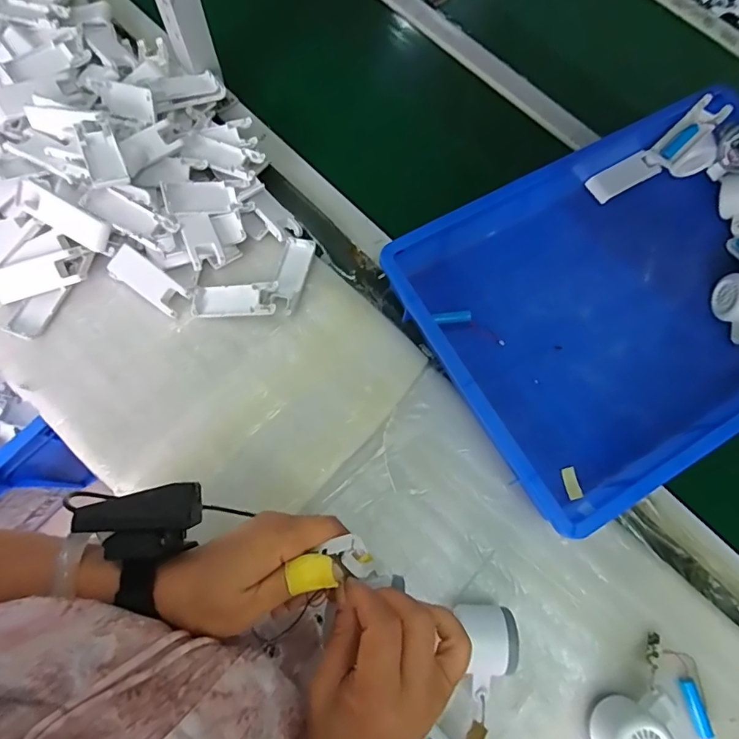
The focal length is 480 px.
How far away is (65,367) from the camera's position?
21.95 inches

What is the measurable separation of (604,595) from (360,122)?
36.86 inches

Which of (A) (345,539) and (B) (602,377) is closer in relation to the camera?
(A) (345,539)

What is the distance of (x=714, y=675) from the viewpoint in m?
0.489

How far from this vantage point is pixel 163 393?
54.9 cm

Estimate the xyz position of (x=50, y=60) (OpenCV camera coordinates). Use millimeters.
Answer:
(-414, -402, 629)

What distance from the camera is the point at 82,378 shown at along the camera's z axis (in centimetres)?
55.5

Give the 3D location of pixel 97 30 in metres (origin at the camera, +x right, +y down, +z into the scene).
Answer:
(-0.368, -0.459, 0.656)

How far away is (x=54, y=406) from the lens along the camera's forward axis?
1.808ft

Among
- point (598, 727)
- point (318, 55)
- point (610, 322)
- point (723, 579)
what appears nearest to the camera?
point (598, 727)

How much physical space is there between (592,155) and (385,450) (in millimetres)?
458

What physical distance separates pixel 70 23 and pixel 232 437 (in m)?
0.604

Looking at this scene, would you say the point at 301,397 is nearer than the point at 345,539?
No

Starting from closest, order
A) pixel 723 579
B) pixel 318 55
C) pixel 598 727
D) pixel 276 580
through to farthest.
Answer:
1. pixel 276 580
2. pixel 598 727
3. pixel 723 579
4. pixel 318 55

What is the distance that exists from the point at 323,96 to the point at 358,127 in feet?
0.311

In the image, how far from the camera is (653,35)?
796 mm

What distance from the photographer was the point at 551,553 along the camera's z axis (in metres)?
0.521

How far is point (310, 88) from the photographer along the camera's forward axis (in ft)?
3.088

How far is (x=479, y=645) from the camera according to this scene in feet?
1.477

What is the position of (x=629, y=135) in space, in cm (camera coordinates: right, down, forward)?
(33.7, -30.4, 62.8)

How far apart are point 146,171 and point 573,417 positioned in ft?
1.920

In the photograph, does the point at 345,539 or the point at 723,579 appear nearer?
the point at 345,539

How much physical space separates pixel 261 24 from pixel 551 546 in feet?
3.014
